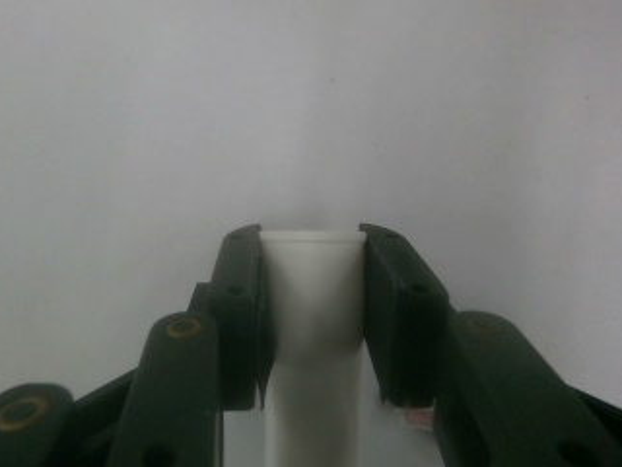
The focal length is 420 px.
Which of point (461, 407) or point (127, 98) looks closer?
point (461, 407)

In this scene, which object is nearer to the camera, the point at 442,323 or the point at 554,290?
the point at 442,323

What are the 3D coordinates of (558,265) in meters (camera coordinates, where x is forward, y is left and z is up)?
(0.127, -0.071, -0.009)

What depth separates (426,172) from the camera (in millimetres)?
126

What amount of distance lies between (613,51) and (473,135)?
1.96 inches

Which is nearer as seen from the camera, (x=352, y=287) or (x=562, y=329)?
(x=352, y=287)

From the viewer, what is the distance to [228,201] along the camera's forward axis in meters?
0.121

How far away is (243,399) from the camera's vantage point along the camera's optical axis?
7.5 cm

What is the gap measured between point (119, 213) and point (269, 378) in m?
0.066

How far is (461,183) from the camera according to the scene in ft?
0.416

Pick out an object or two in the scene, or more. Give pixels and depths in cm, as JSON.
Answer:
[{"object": "pen", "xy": [310, 322], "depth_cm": 9.0}]

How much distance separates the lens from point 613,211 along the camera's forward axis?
0.130 m

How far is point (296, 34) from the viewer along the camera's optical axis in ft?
0.415

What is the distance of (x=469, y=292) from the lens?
0.409 ft

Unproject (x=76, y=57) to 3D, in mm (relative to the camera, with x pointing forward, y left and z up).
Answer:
(120, 70, 53)

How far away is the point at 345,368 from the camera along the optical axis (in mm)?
91

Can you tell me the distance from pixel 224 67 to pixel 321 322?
81 mm

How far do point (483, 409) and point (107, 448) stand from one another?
53 mm
